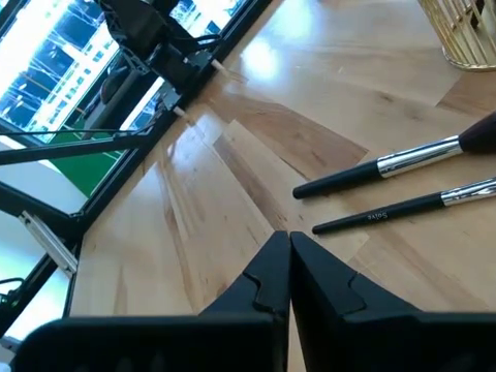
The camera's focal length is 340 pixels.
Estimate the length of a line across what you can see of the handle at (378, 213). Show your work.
Real size ≈ 8.0 cm
Opposite edges: (312, 230), (441, 199)
Size in pixels = √((441 − 312)² + (230 − 199)²) = 133 px
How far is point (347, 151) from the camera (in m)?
0.243
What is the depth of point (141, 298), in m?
0.345
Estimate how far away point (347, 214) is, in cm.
21.2
